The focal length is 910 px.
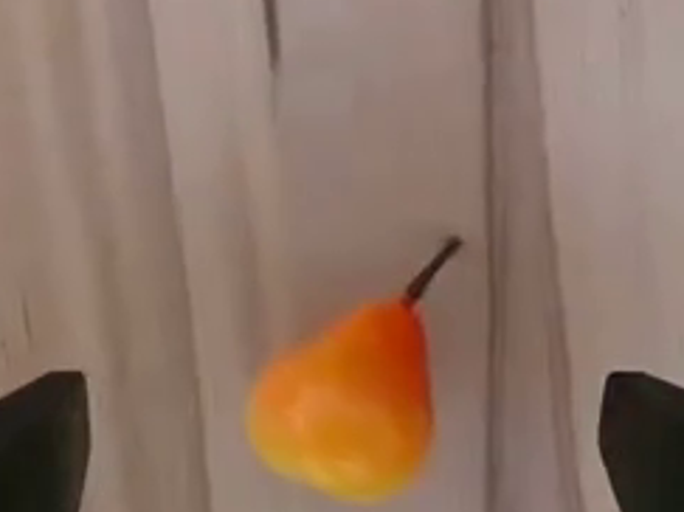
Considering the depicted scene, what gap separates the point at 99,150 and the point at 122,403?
0.159ft

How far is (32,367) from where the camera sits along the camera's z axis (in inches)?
6.80

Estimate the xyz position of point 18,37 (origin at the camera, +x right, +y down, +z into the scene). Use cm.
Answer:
(-6.0, -4.0, 16.4)

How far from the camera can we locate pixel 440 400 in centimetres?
17.0

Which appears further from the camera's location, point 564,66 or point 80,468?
point 564,66

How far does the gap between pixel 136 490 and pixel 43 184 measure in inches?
2.44

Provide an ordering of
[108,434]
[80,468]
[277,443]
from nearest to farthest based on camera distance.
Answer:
[80,468], [277,443], [108,434]

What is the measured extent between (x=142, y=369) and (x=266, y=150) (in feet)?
0.158

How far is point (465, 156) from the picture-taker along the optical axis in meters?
0.164

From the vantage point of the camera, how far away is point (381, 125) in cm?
16.4

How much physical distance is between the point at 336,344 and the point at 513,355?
35 millimetres

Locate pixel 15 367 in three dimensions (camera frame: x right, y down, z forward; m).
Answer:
(-0.064, 0.022, 0.173)

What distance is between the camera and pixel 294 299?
16.9 centimetres

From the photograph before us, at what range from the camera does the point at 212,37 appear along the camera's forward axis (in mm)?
163

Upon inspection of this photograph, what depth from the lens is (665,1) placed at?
0.159 meters

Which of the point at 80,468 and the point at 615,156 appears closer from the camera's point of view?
the point at 80,468

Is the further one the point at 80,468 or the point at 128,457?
the point at 128,457

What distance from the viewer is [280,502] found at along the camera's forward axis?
0.174 metres

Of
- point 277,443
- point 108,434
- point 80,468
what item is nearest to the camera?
point 80,468

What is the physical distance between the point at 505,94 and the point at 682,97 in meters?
0.030

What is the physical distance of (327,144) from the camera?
16.5cm

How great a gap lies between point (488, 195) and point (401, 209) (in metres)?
0.016

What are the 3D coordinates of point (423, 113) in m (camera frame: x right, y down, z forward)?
(0.014, -0.025, 0.163)
